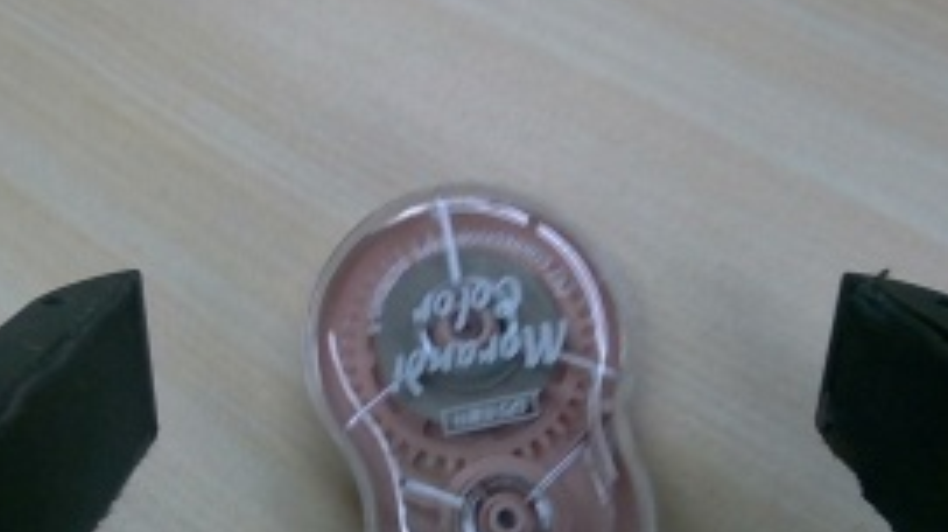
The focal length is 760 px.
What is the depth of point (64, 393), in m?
0.074
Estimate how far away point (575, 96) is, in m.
0.149
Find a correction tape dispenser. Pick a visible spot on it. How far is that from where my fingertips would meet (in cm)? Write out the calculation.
Where the fingertips would meet: pixel (478, 310), depth ≈ 11.2 cm
Correction tape dispenser: pixel (463, 327), depth ≈ 12.0 cm
Ahead = object depth − fingertip depth = 12.0 − 11.2 = 0.8 cm
Right of the fingertips ≈ -0.2 cm
Down from the fingertips ≈ 0.3 cm
Total distance = √(ahead² + right² + down²) = √(0.8² + (-0.2)² + 0.3²) = 0.9 cm
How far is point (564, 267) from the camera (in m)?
0.127
